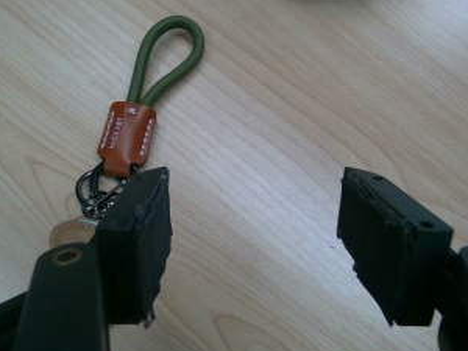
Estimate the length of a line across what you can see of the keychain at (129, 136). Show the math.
True span ≈ 2.7 cm
Edge pixels: (104, 124), (150, 147)
Span in pixels = √((150 - 104)² + (147 - 124)²) = 51 px
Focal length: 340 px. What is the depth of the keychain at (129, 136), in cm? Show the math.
Distance from the camera = focal length · true span / span in pixels = 340 · 2.7 / 51 = 18.0 cm
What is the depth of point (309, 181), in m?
0.19
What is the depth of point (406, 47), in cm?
21.8
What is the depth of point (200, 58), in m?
0.20
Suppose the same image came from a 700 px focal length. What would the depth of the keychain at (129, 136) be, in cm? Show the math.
Distance from the camera = focal length · true span / span in pixels = 700 · 2.7 / 51 = 37.1 cm
